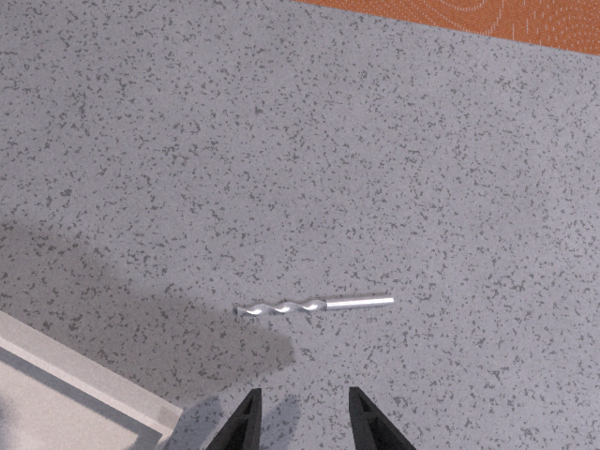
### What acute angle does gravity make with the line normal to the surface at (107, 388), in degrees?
around 90°

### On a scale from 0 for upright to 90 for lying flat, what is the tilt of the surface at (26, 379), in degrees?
around 90°

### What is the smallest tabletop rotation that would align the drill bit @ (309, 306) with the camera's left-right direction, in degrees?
around 4°

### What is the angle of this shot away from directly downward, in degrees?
around 12°

